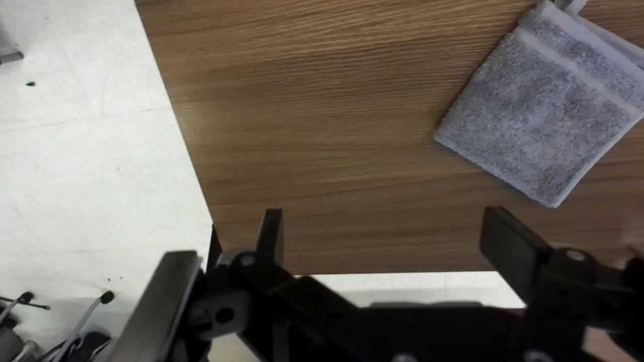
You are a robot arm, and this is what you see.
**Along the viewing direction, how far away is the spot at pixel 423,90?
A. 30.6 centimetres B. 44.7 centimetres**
B.

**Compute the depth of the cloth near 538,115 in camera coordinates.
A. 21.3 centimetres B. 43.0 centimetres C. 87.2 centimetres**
B.

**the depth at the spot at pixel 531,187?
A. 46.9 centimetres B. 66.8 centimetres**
A.

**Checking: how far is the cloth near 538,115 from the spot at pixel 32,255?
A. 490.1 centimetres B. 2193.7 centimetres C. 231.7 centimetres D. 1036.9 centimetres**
C.

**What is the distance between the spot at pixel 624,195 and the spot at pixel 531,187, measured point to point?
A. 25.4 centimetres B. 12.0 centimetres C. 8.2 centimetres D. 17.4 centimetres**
B.

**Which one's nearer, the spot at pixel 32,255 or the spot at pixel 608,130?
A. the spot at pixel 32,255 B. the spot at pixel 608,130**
B.

